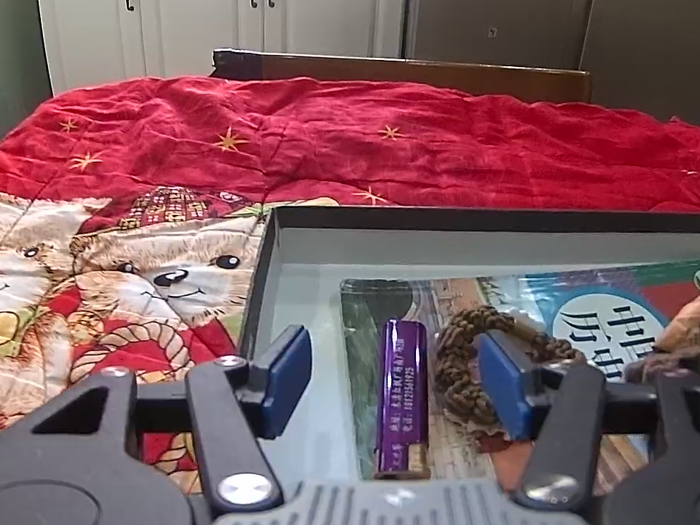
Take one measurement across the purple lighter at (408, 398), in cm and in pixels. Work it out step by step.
True span ≈ 2.1 cm
Edges: (378, 398), (427, 399)
Span in the image = √((427 − 378)² + (399 − 398)²) = 49 px
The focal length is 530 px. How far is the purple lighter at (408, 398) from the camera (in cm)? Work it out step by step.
Distance from the camera = focal length × true span ÷ span in the image = 530 × 2.1 ÷ 49 = 22.7 cm
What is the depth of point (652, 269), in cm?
31.1
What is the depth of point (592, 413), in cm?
8.2
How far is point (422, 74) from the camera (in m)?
0.637
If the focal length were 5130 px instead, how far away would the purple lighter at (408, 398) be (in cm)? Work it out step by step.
Distance from the camera = focal length × true span ÷ span in the image = 5130 × 2.1 ÷ 49 = 219.9 cm
